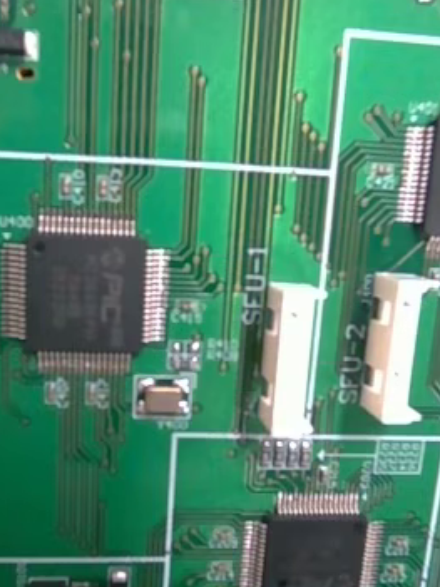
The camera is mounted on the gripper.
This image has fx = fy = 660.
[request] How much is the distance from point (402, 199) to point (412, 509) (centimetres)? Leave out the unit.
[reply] 2.9
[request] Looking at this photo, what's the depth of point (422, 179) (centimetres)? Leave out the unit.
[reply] 5.9
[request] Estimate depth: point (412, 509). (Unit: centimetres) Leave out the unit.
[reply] 6.3
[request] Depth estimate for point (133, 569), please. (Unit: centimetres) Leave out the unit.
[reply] 5.9
